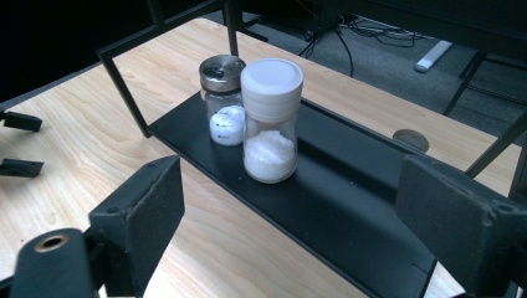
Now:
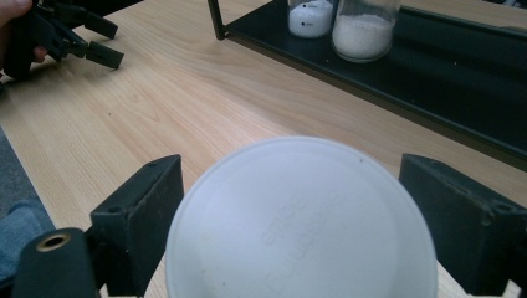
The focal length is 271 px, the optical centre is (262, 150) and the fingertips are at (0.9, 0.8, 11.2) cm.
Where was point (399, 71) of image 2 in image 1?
[302, 193]
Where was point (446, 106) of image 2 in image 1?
[335, 240]
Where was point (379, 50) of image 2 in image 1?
[284, 173]
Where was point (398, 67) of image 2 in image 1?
[302, 188]
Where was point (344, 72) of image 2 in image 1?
[253, 194]
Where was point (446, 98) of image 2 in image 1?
[337, 230]
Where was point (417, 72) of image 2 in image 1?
[317, 195]
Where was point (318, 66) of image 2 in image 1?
[229, 189]
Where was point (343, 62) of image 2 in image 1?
[254, 181]
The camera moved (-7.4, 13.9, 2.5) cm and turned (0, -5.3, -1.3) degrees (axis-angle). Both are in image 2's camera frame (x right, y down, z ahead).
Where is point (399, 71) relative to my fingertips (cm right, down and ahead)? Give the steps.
In image 1: (302, 193)
Lens distortion: small
With the camera's turn undone = (302, 193) rotated by (0, 5.3, 1.3) degrees = (327, 195)
Disparity in y = 195 − 71 = 124 px
Pixels from centre = 195 − 150 = 45 px
Depth = (focal length × move down − pixels from centre × move ahead) ÷ disparity = (271 × 13.9 − 45 × 2.5) ÷ 124 = (3766.9 − 112.5) ÷ 124 = 3654.4 ÷ 124 = 29.5 cm
Right of the camera = (x − centre x) × depth ÷ focal length = (399 − 262) × 29.5 ÷ 271 = 14.9 cm
Down from the camera = (y − centre y) × depth ÷ focal length = (71 − 150) × 29.5 ÷ 271 = -8.6 cm
From the fingertips = (right, down, depth) − fingertips = (14.9, -8.6, 29.5) − (0.9, 0.8, 11.2) = (14.0, -9.4, 18.3) cm
Would closing now pinch that exact spot? no
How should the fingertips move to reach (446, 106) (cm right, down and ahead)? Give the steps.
In image 1: (335, 240)
Lens distortion: small
With the camera's turn undone = (335, 240) rotated by (0, 5.3, 1.3) degrees = (360, 245)
Disparity in y = 245 − 106 = 139 px
Pixels from centre = 245 − 150 = 95 px
Depth = (focal length × move down − pixels from centre × move ahead) ÷ disparity = (271 × 13.9 − 95 × 2.5) ÷ 139 = (3766.9 − 237.5) ÷ 139 = 3529.4 ÷ 139 = 25.4 cm
Right of the camera ≈ 17.4 cm
Down from the camera ≈ -4.2 cm
From the fingertips = (right, down, depth) − fingertips = (17.4, -4.2, 25.4) − (0.9, 0.8, 11.2) = (16.5, -5.0, 14.2) cm
Would closing now pinch that exact spot? no
